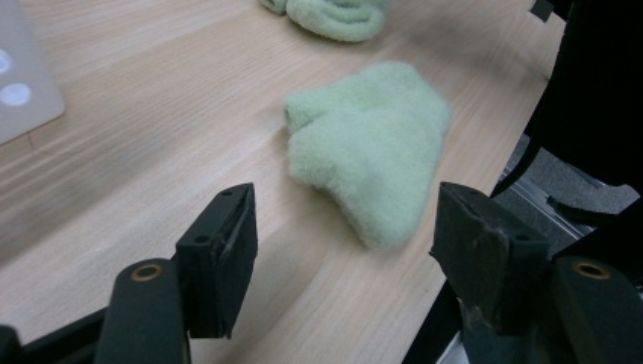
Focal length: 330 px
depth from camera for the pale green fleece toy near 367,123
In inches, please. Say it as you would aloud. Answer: Six inches.
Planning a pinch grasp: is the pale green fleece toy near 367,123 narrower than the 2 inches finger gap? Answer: No.
